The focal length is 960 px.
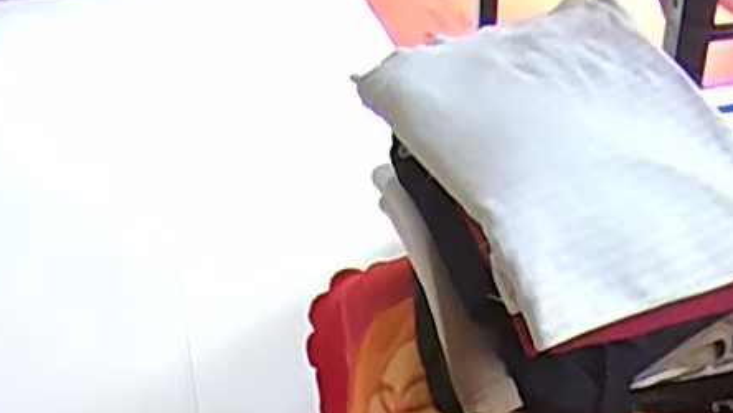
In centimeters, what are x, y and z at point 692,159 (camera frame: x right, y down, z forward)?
(19.4, -2.8, 57.4)

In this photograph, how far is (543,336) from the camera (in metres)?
0.510

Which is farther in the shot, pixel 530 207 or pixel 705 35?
pixel 705 35

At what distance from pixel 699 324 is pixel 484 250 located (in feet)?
0.446

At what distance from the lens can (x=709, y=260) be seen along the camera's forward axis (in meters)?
0.549

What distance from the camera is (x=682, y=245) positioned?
551 mm

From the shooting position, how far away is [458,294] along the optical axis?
58.8cm

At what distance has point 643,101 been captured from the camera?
0.598 metres

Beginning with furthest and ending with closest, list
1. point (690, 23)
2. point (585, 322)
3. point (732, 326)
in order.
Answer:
point (690, 23) > point (732, 326) > point (585, 322)

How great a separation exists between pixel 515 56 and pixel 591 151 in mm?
101

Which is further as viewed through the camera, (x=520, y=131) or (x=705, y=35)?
(x=705, y=35)

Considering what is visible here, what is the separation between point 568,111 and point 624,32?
0.097 meters

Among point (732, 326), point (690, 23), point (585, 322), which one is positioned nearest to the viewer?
point (585, 322)

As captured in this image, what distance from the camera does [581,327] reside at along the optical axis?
1.716 feet

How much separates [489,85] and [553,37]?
81 millimetres

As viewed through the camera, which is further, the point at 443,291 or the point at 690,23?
the point at 690,23

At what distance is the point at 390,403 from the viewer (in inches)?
26.29

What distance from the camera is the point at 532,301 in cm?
51.5

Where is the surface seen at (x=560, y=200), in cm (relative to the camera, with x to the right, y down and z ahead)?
(11.1, -0.3, 55.2)

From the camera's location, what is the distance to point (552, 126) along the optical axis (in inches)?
22.75

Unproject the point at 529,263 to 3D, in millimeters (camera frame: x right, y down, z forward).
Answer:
(88, 31, 523)

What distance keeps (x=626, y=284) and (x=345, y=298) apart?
1.094ft
